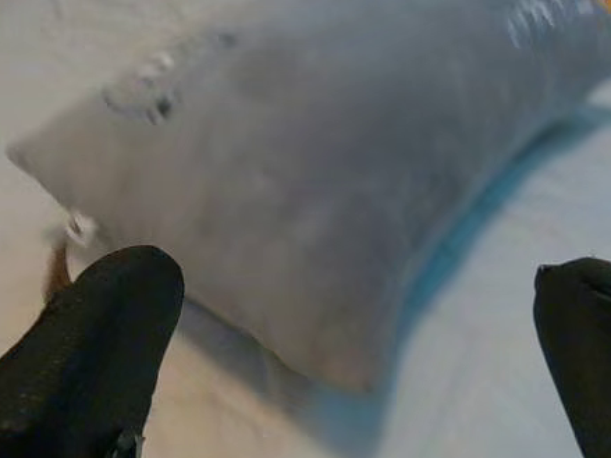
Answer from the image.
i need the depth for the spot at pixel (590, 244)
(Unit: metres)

Its depth is about 0.362 metres.

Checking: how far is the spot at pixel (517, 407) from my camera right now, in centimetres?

The spot at pixel (517, 407) sits about 28.4 centimetres away.

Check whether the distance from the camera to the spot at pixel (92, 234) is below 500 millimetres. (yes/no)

Yes

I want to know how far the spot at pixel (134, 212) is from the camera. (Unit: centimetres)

Around 28.4 centimetres.

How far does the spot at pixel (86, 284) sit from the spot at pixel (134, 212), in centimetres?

It comes to 20.9 centimetres.

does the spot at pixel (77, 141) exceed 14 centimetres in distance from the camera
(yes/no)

Yes

